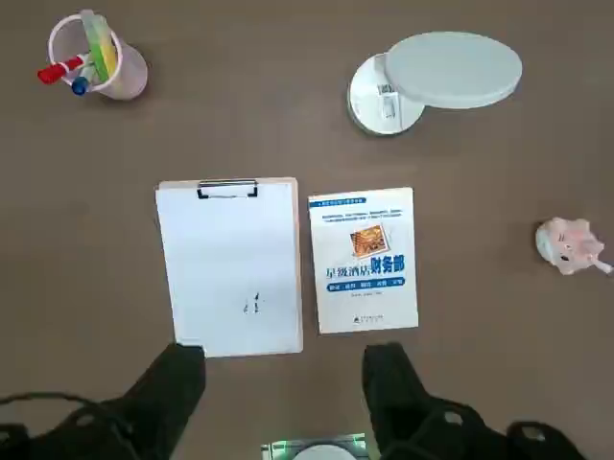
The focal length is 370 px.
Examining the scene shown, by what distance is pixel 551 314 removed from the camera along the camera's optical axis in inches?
26.58

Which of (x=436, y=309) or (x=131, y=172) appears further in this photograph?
(x=436, y=309)

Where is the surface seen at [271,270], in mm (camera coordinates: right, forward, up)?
(-66, 627, -62)

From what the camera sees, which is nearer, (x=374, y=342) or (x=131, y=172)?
(x=131, y=172)

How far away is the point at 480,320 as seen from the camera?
67.0cm

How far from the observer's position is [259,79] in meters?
0.571

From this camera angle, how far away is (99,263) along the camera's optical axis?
0.615 meters

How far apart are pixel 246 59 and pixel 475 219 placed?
45.6 cm

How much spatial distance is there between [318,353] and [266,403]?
0.459 ft

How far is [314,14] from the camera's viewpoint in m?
0.556

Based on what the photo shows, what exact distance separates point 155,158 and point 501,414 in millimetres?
784

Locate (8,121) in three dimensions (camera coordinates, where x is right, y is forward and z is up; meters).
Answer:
(-0.464, 0.565, 0.174)

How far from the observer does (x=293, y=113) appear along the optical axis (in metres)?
0.583

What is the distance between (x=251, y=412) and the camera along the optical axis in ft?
2.244

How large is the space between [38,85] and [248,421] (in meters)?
0.660

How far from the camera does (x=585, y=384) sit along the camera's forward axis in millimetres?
708

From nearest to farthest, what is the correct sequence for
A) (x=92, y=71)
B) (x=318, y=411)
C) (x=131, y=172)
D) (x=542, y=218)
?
(x=92, y=71) → (x=131, y=172) → (x=542, y=218) → (x=318, y=411)

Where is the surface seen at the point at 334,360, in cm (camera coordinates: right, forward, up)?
(4.4, 67.1, -23.0)

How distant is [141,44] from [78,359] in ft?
1.768

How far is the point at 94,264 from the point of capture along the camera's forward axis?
615mm

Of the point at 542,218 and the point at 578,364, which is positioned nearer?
the point at 542,218

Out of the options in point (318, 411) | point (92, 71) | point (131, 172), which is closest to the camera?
point (92, 71)

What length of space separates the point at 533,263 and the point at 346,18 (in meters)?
0.519
